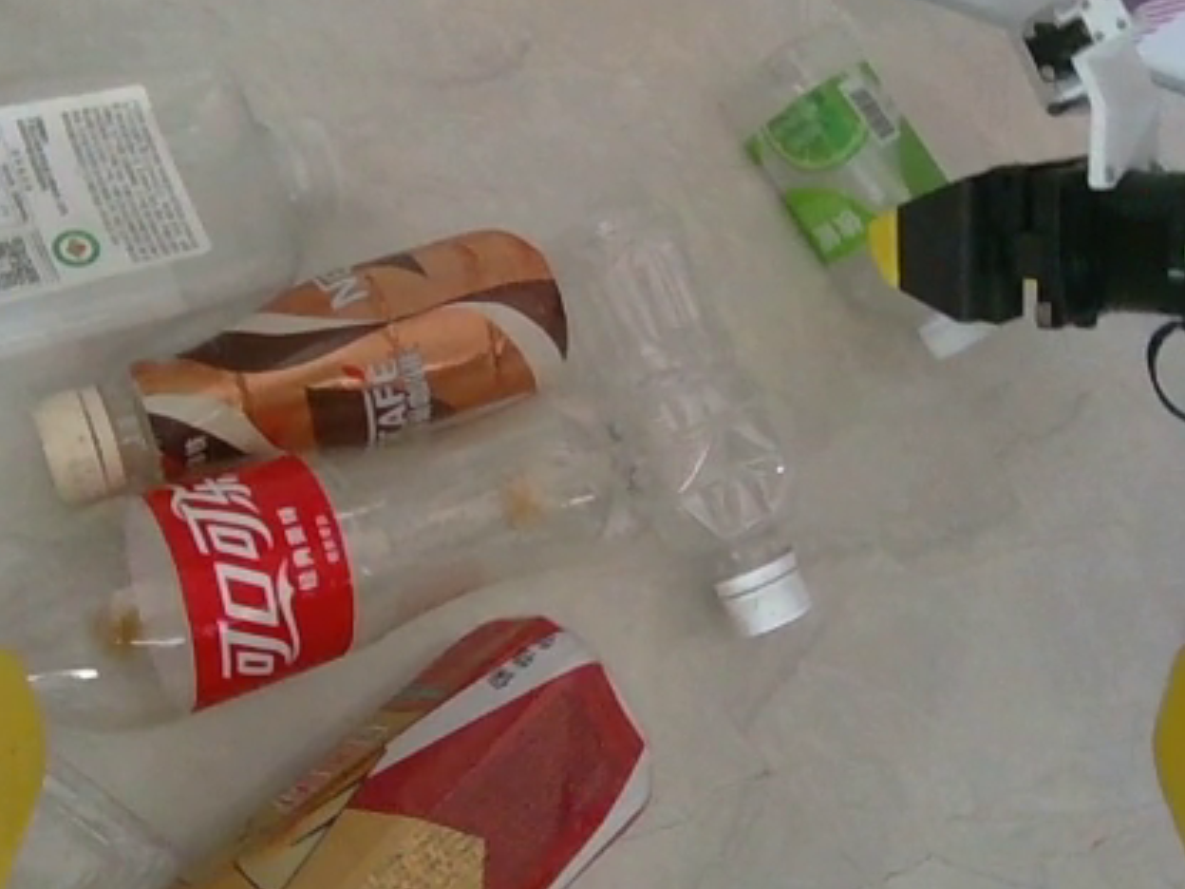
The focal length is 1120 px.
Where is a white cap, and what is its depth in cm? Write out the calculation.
Location: (764, 599)
Opposite edges: (727, 615), (802, 581)
Size in pixels = sqrt((802 - 727)**2 + (615 - 581)**2) = 82 px
Real size ~ 3.0 cm
Distance = focal length * real size / size in pixels = 1120 * 3.0 / 82 = 41.0 cm
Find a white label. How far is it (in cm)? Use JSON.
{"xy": [18, 200], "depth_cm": 31.6}
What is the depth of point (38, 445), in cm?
34.1
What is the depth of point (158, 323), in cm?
33.7
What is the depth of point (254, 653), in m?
0.298
